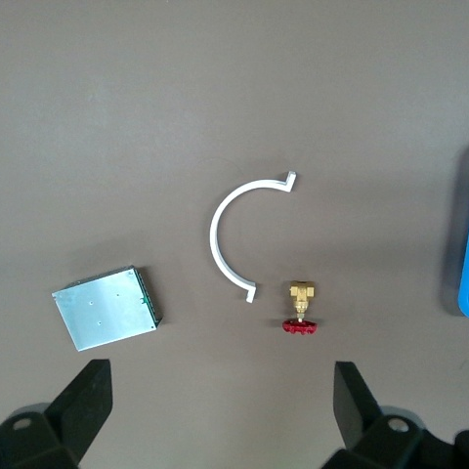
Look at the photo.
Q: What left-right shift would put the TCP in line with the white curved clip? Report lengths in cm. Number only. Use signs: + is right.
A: 6.4
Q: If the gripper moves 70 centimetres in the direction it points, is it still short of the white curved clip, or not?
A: No
